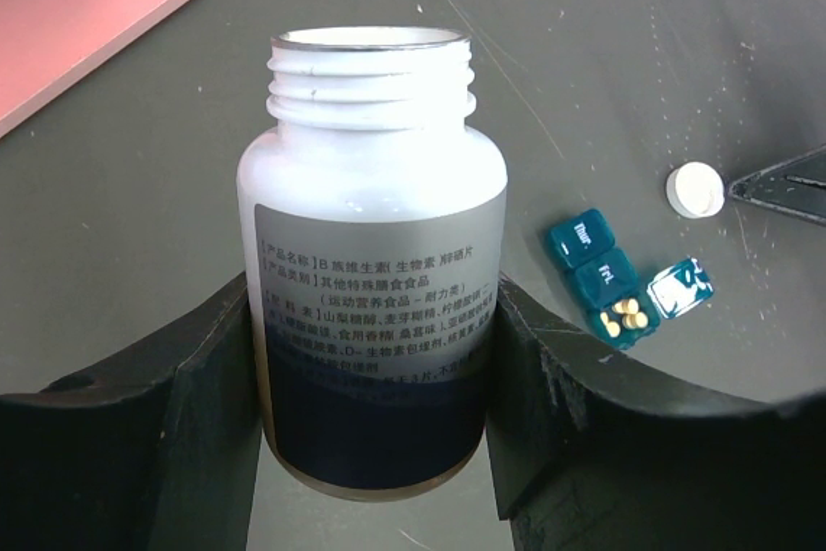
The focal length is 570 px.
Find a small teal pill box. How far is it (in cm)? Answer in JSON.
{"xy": [576, 240], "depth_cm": 36.3}
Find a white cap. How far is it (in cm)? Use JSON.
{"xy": [696, 185], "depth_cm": 40.5}
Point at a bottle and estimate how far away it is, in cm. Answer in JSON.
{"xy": [371, 195], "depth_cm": 8.7}
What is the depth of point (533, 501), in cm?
9.3
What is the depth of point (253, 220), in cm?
9.6
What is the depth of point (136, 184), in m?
0.35
